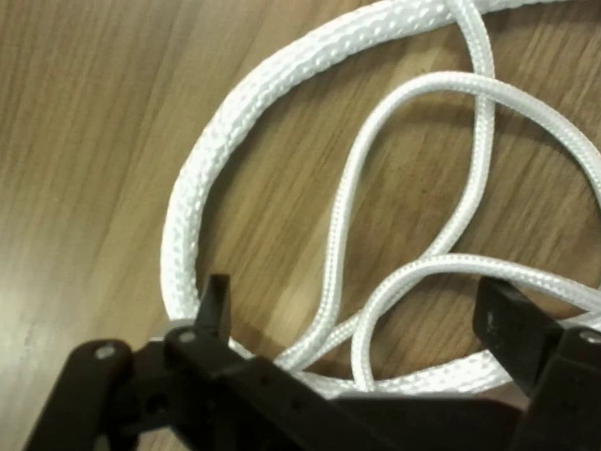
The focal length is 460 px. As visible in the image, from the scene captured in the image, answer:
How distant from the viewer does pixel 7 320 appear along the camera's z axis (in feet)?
0.617

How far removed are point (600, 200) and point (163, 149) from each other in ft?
0.534

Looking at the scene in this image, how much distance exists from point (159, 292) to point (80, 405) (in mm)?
99

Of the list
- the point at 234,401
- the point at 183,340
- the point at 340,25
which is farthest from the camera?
the point at 340,25

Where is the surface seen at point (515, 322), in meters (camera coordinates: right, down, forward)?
(0.063, 0.029, 0.139)

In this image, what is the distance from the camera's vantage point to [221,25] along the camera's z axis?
170mm

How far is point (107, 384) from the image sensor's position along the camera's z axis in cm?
9.3

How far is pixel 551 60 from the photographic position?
170 mm

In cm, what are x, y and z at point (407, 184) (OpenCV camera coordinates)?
(4.0, -1.6, 17.7)

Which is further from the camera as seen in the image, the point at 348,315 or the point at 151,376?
the point at 348,315

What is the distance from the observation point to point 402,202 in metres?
0.178

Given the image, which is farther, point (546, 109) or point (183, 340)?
point (546, 109)

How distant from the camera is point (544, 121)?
16.8cm

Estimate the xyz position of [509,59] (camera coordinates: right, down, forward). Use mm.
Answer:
(74, -59, 170)

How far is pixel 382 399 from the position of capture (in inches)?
3.80

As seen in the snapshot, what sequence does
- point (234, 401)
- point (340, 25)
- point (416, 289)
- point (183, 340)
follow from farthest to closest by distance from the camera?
1. point (416, 289)
2. point (340, 25)
3. point (183, 340)
4. point (234, 401)

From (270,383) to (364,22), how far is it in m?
0.127

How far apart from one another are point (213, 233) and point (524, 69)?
12.9cm

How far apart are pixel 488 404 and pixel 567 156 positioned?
115mm

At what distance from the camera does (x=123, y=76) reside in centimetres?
17.3

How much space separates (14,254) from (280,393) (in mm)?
152

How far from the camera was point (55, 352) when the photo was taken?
0.622ft

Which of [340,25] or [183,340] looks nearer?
[183,340]
